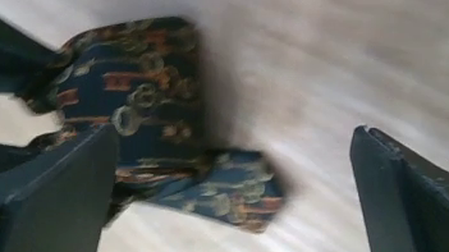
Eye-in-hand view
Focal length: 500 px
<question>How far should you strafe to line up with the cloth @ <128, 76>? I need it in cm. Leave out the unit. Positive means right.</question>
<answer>-4.1</answer>
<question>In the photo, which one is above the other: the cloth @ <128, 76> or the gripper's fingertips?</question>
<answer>the cloth @ <128, 76></answer>
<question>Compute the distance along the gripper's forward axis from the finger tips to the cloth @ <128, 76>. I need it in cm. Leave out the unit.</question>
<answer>4.2</answer>
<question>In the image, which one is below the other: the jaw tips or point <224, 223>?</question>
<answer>point <224, 223></answer>
